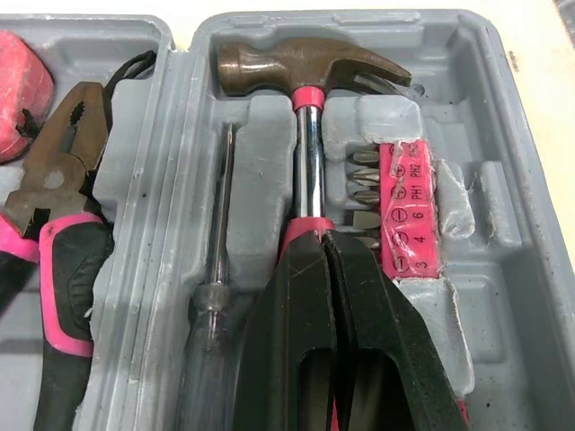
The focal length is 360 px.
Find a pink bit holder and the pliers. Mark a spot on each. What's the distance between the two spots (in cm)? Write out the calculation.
Pink bit holder: at (408, 215), depth ≈ 10.5 cm
Pliers: at (54, 153), depth ≈ 11.9 cm
Difference in the image plane ≈ 11.7 cm
Depth difference = 11.9 - 10.5 = 1.4 cm
Distance = √(difference in the image plane² + depth difference²) = √(11.7² + 1.4²) = 11.8 cm
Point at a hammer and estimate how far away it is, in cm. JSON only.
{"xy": [309, 66], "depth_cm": 12.8}
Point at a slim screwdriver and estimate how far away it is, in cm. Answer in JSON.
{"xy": [223, 224], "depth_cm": 11.0}
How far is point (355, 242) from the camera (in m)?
0.090
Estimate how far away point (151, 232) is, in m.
0.105
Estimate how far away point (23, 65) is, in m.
0.131
